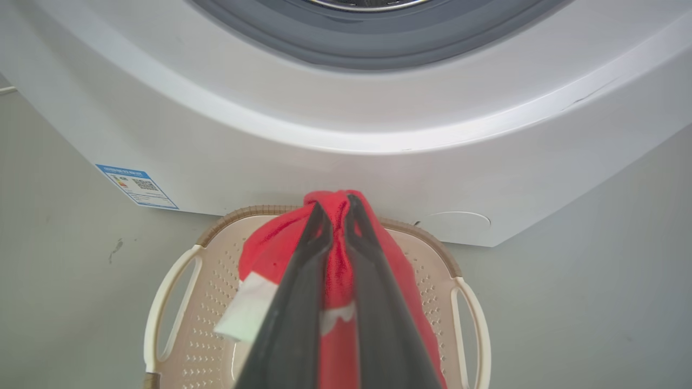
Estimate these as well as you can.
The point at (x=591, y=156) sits 26 cm from the camera.
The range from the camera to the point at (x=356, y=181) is 32 cm.
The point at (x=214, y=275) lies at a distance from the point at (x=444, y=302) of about 27 cm.
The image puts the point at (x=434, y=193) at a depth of 33 cm.
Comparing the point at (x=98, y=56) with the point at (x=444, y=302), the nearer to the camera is the point at (x=98, y=56).
